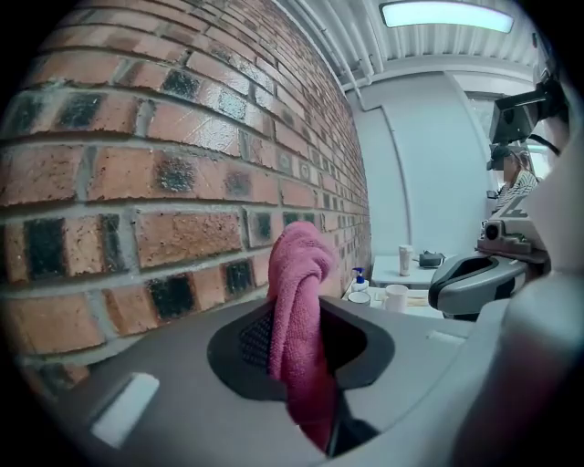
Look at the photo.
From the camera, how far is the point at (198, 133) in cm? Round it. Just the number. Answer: 12
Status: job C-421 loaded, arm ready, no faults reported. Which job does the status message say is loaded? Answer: C-421
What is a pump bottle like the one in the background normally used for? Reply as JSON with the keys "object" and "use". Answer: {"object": "pump bottle", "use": "dispensing liquid such as soap or sanitizer"}
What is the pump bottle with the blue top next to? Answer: The pump bottle is next to a white cup.
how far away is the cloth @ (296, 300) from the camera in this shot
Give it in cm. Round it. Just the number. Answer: 8
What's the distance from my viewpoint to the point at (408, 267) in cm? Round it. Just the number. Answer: 66
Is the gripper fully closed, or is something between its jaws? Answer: Not fully closed; something is between them
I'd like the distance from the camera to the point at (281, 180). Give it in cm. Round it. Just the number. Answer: 23
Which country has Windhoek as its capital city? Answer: Namibia
